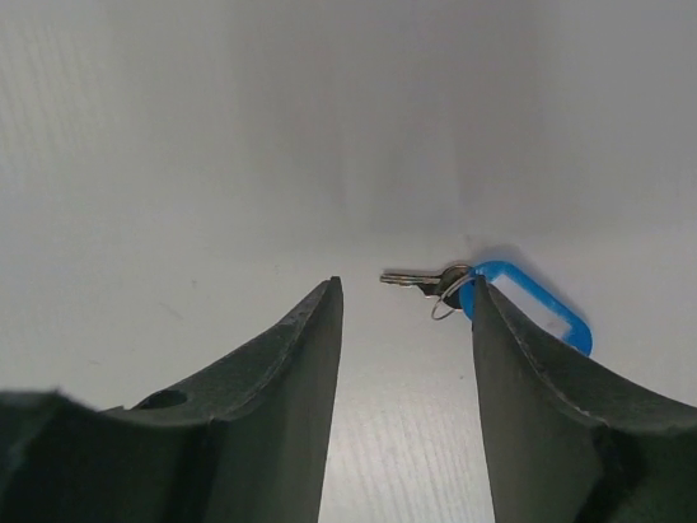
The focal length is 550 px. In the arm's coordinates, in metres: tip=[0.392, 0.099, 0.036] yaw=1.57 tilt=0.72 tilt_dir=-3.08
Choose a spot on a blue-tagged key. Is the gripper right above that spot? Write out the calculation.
Blue-tagged key: pixel (445, 285)
Spot straight below the gripper: (410, 271)
Gap right in the image ≈ 0.012 m
Gap up in the image ≈ -0.004 m
Image right, in the arm's axes = (cos(yaw), sin(yaw)) = (cos(1.57), sin(1.57)) = (0.001, 1.000)
Image up, in the arm's axes = (-sin(yaw), cos(yaw)) = (-1.000, 0.001)
Move = gap right × image right + gap up × image up = 0.012 × (0.001, 1.000) + (-0.004) × (-1.000, 0.001) = (0.004, 0.012) m
Target = tip + move = (0.392, 0.099) + (0.004, 0.012) = (0.396, 0.111) m
Length of the move = √(0.004² + 0.012²) = 0.013 m
Lined up (within 0.02 m)? 0.013 < 0.02, so yes
